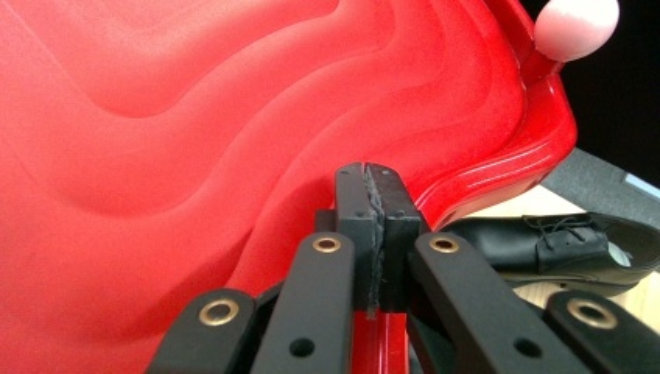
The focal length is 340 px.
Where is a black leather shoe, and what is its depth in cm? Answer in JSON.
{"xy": [590, 251], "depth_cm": 38.2}
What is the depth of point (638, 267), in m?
0.383
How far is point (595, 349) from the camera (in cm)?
4.8
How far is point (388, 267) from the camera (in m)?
0.082
